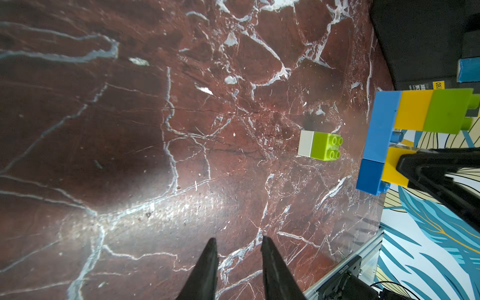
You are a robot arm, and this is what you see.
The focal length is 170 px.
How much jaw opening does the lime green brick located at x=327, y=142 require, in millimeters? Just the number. 34
